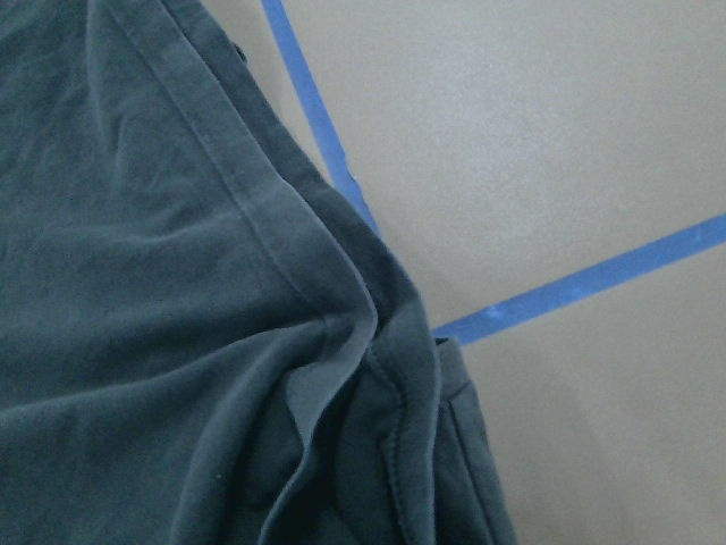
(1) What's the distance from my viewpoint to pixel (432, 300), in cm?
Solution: I'd say 19.9 centimeters.
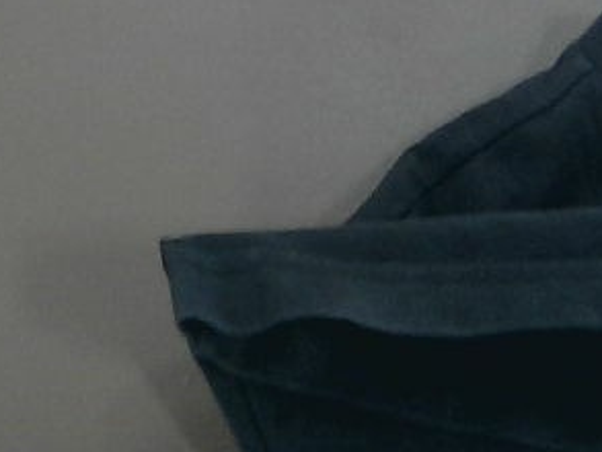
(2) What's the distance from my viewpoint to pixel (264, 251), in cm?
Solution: I'd say 27.5 centimeters.
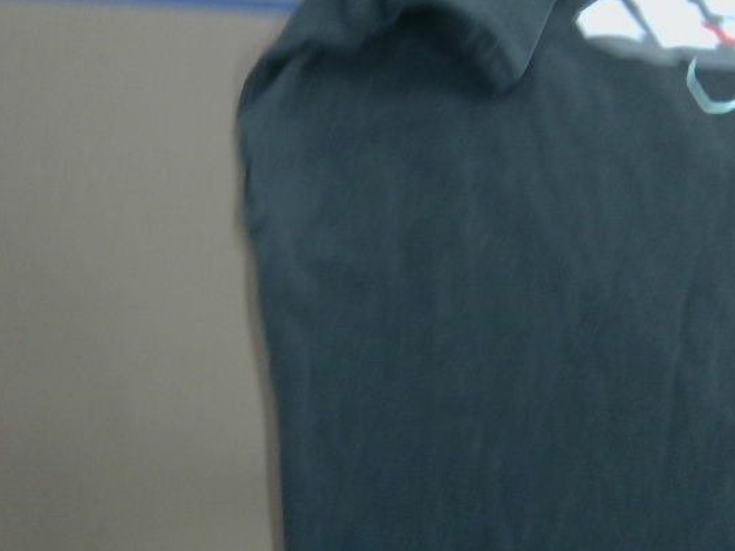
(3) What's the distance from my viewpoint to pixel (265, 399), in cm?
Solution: I'd say 24.9 centimeters.
